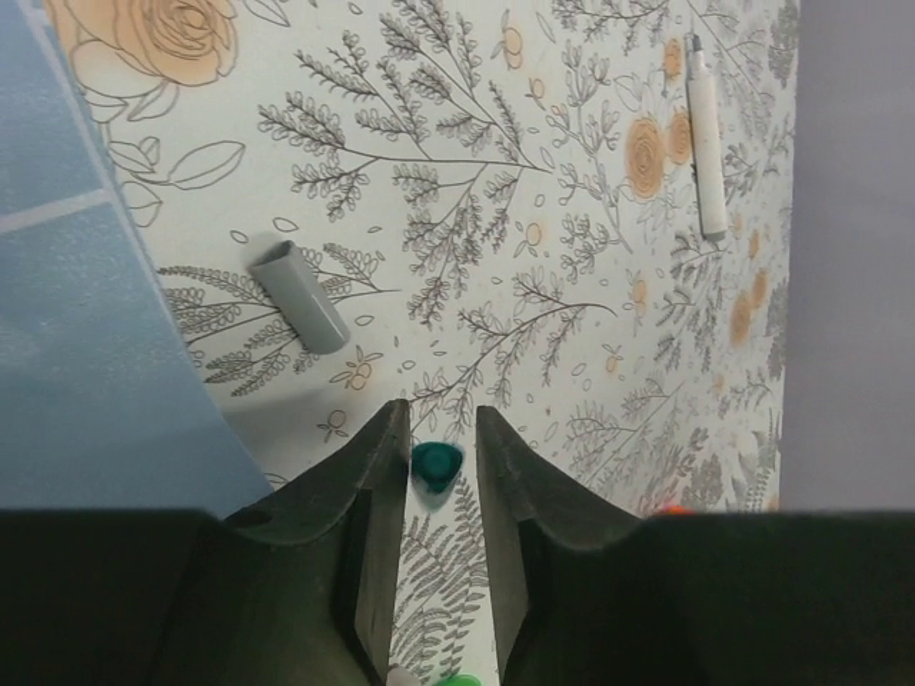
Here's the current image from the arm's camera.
1. How far into the scene is the white pen, counting from the camera? Answer in meters.
roughly 0.294 m
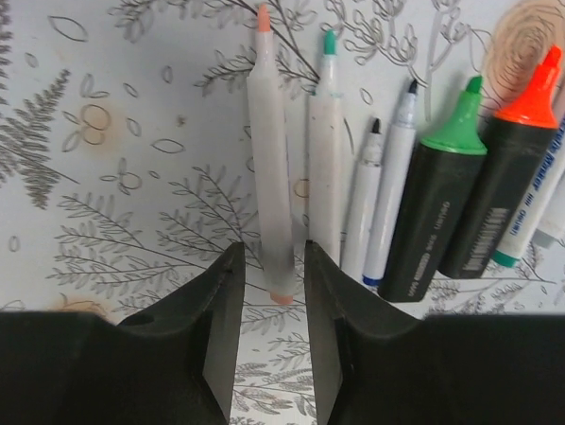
2. How far into the scene is the white-barrelled pen @ x=363, y=206, counting from the camera? Answer in meters.
roughly 0.148 m
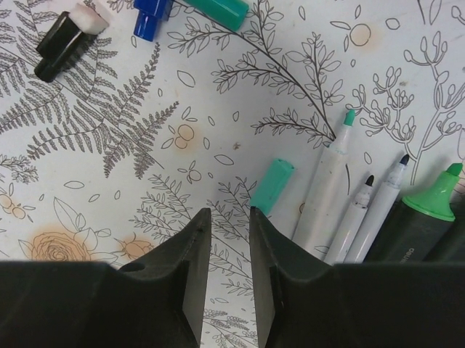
3. How far into the scene is the white pen @ x=357, y=209, counting from the camera? Answer in meters.
roughly 0.152 m
